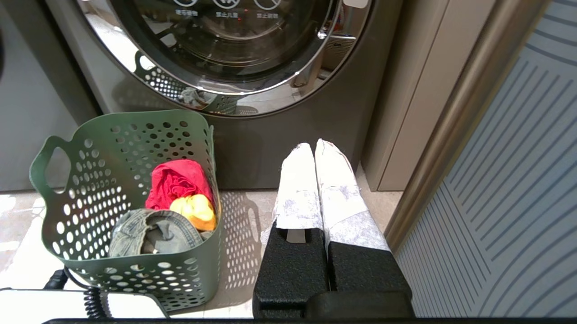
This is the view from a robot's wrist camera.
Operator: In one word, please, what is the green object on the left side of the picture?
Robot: Basket
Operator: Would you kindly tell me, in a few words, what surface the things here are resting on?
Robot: A light-coloured floor.
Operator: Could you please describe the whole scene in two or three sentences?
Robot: A gripper with two pale, wrapped fingers reaches toward the front of a dark grey front-loading washing machine. To the left, a green perforated basket holds red, yellow-orange and greyish-green fabric items. A grey panel with a pattern of raised lines stands on the right.
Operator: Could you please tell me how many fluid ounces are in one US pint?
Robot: There are 16 US fluid ounces in one US pint.
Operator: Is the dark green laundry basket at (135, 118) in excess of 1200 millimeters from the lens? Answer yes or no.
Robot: no
